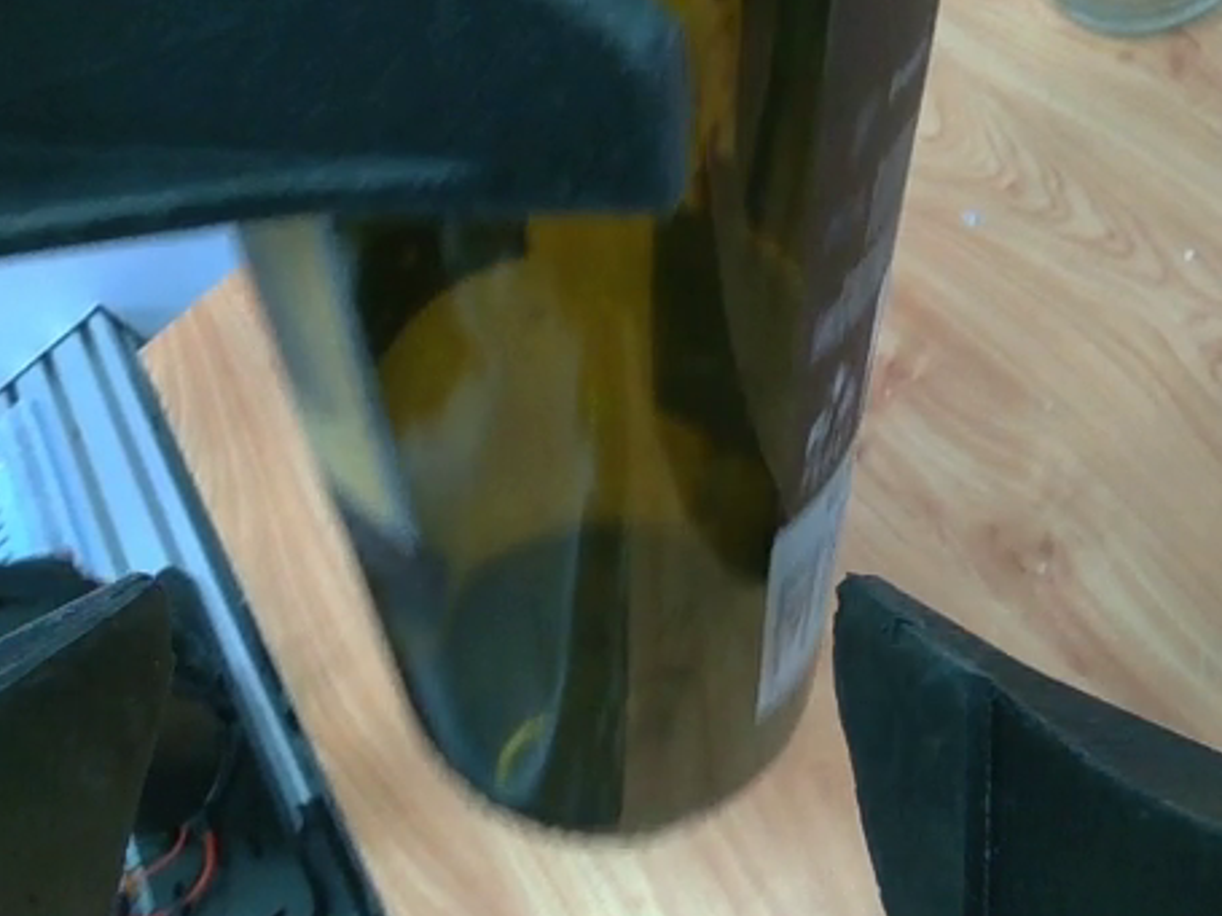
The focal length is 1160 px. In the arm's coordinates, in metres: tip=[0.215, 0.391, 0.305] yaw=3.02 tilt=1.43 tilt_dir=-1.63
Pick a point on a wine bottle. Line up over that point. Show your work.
Wine bottle: at (576, 380)
Spot straight below the gripper: (498, 607)
Error right in the image ≈ 0.026 m
Error up in the image ≈ 0.004 m
Image right, in the arm's axes = (cos(yaw), sin(yaw)) = (cos(3.02), sin(3.02)) = (-0.993, 0.121)
Image up, in the arm's axes = (-sin(yaw), cos(yaw)) = (-0.121, -0.993)
Move = error right * image right + error up * image up = 0.026 * (-0.993, 0.121) + 0.004 * (-0.121, -0.993) = (-0.026, -0.001) m
New position = tip + move = (0.215, 0.391) + (-0.026, -0.001) = (0.189, 0.390) m
Distance to move = sqrt((-0.026)^2 + (-0.001)^2) = 0.026 m
Lined up already (within 0.02 m)? 0.026 >= 0.02, so no
